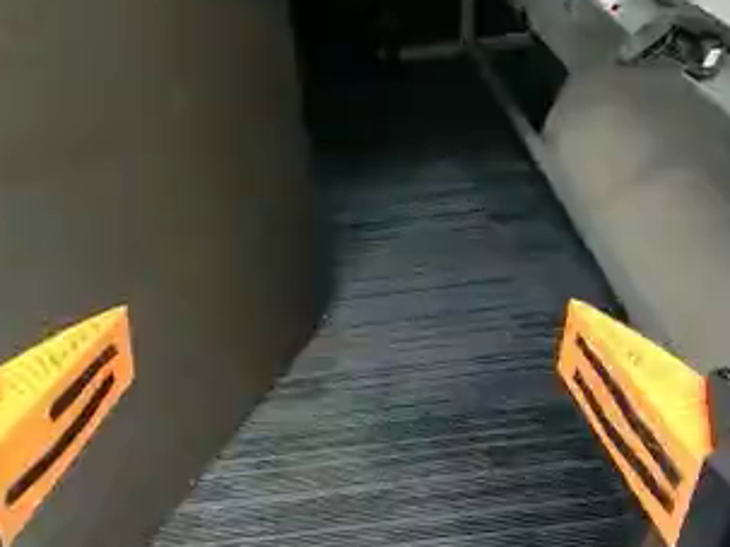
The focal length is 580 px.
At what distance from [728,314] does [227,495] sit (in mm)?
991

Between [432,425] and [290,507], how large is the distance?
31.9 cm

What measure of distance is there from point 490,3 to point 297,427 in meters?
2.183

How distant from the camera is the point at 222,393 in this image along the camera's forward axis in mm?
1156

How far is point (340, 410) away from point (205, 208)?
55.8 cm

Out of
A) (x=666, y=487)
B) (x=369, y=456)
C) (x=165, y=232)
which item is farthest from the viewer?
(x=369, y=456)

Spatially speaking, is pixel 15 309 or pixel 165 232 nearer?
pixel 15 309

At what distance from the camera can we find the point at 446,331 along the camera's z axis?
54.98 inches

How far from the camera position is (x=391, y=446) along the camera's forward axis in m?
1.213

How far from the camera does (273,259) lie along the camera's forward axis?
1.157m

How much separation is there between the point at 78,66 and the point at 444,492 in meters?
0.960

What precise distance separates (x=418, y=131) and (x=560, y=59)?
0.619 m

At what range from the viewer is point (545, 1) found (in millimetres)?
2085

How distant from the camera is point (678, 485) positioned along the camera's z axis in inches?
5.34

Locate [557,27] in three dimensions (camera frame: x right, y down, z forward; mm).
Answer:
(703, -900, 2044)

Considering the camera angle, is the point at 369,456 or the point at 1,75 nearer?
the point at 1,75

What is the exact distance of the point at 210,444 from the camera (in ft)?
3.876

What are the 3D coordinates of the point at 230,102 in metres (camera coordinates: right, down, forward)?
(-0.217, -0.273, 0.885)

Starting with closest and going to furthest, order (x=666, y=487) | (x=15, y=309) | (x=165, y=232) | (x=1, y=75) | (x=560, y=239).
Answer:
(x=666, y=487) → (x=1, y=75) → (x=15, y=309) → (x=165, y=232) → (x=560, y=239)

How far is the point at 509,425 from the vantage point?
123.8 centimetres

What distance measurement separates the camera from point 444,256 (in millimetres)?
1554

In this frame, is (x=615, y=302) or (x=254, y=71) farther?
(x=615, y=302)

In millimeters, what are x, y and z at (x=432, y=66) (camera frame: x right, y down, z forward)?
(270, -838, 2258)
